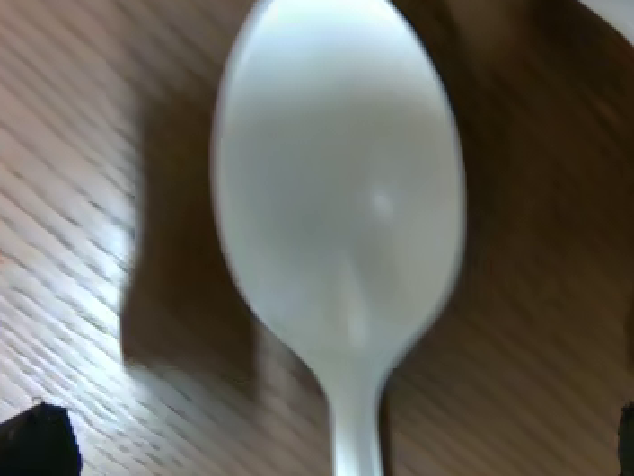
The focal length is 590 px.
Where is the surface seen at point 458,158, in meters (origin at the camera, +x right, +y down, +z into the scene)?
(0.023, -0.013, 0.092)

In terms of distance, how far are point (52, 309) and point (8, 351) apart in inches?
0.53

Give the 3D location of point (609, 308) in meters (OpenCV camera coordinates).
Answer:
(0.052, 0.013, 0.102)

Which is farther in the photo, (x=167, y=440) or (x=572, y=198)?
(x=167, y=440)

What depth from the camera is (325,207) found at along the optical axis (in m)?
0.099

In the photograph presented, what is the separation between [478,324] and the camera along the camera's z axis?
0.105 metres

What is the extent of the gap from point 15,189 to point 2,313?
2.5cm

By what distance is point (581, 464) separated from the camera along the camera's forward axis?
0.370 ft

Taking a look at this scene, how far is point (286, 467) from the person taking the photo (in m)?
0.118

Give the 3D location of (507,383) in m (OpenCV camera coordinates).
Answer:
(0.036, 0.027, 0.108)

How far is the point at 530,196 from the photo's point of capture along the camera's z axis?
97 millimetres

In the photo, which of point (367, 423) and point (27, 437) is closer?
point (27, 437)

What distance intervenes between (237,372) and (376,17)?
0.223 feet

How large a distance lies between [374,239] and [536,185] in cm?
2.8

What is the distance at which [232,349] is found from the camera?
0.360 feet

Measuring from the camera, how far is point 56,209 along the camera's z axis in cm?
10.4

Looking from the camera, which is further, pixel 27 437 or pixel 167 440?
pixel 167 440

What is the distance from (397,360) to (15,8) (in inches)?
3.44

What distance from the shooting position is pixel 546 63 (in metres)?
0.090

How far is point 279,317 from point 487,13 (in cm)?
6.0

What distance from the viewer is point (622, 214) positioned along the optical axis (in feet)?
0.317
